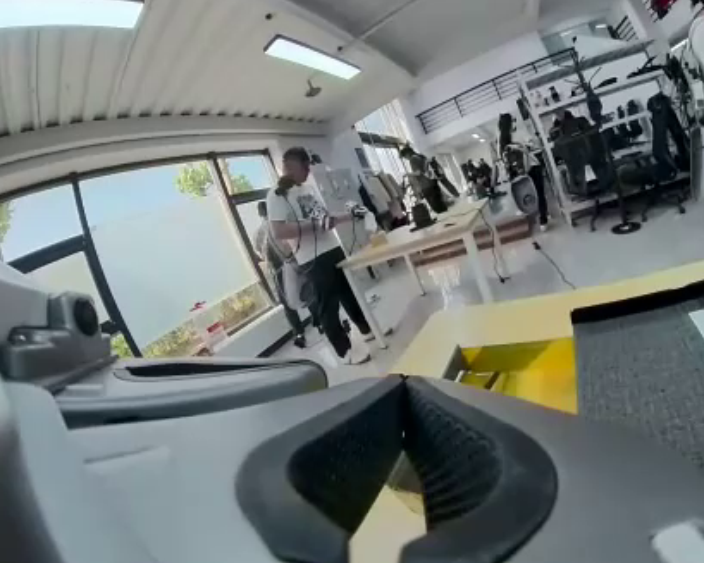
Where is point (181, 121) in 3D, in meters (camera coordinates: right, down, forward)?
(-3.382, -2.892, 4.146)

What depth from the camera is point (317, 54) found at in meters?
3.100

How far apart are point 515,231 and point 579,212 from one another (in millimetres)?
1576

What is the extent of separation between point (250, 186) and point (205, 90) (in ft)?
8.233

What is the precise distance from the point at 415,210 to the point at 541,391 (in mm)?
2902

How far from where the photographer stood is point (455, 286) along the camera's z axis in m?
4.288

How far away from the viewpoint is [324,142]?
7.287 meters

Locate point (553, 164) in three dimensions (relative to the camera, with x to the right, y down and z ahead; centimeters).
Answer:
(382.6, -223.6, 375.6)

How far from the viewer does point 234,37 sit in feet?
9.224

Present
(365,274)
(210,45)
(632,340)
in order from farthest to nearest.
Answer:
(365,274), (210,45), (632,340)

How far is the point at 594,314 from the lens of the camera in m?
0.334

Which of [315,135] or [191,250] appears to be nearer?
[191,250]

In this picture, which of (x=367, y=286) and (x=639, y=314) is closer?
(x=639, y=314)

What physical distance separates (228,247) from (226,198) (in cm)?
105.3

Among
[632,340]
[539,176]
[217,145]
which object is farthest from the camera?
[217,145]

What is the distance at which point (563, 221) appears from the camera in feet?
13.790

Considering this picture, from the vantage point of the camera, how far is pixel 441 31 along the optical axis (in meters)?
3.782

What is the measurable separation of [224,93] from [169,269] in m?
3.410

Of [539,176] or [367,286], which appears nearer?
[539,176]

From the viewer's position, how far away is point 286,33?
3.093 m

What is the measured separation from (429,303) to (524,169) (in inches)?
128.50

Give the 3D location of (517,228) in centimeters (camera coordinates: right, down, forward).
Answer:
(351.3, -110.9, 477.0)

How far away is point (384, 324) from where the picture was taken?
163.78 inches
